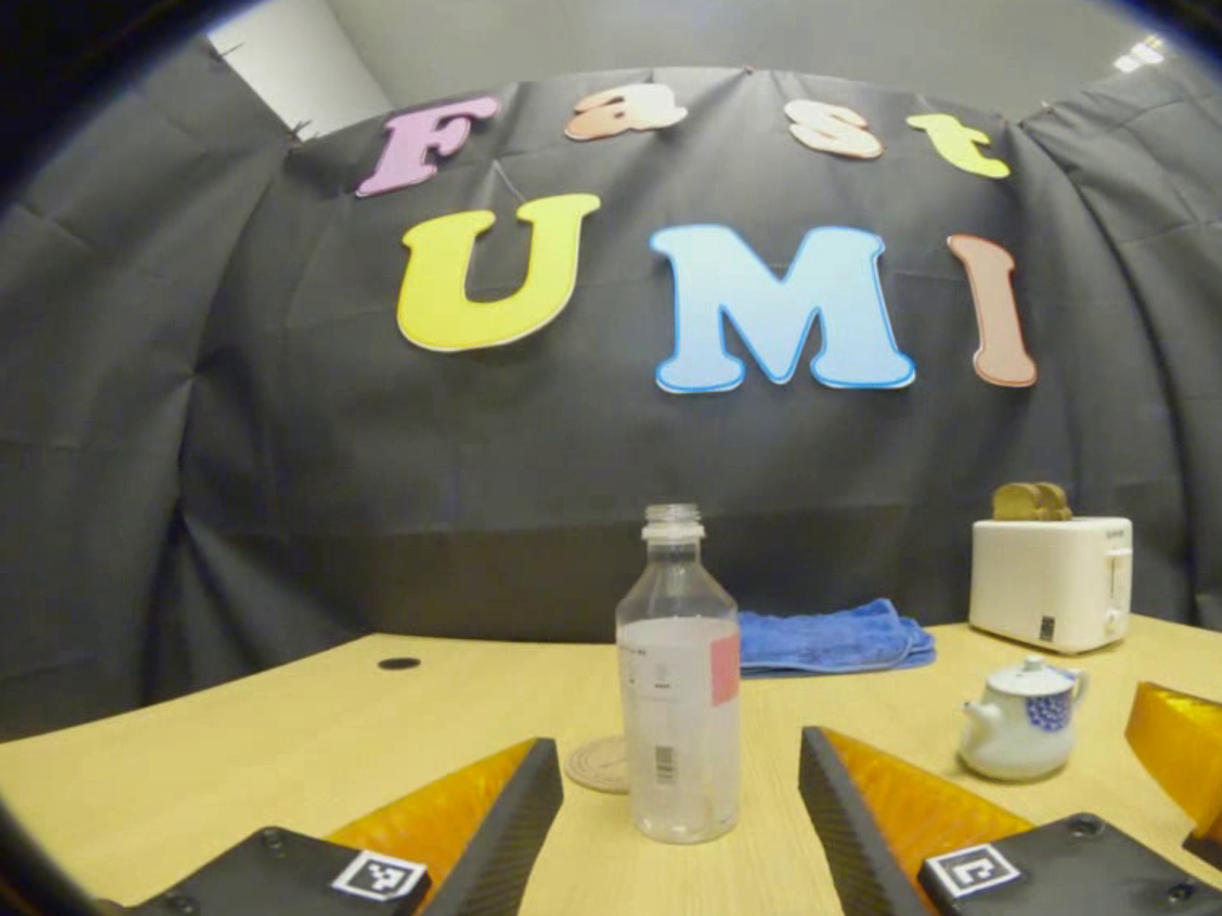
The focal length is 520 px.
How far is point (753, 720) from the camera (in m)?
0.39
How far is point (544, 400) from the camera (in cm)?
63.4
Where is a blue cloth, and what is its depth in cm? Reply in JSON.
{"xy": [857, 640], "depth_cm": 51.2}
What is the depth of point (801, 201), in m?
0.64
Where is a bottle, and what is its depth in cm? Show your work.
Location: (677, 615)
Edge pixels: (620, 677), (738, 670)
Size in the image = sqrt((738 - 620)^2 + (677 - 670)^2) = 118 px
True size ≈ 5.2 cm
Distance = focal length * true size / size in the image = 520 * 5.2 / 118 = 22.9 cm
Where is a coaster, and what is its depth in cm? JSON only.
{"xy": [598, 772], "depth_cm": 30.1}
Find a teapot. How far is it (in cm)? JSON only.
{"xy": [1015, 745], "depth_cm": 21.7}
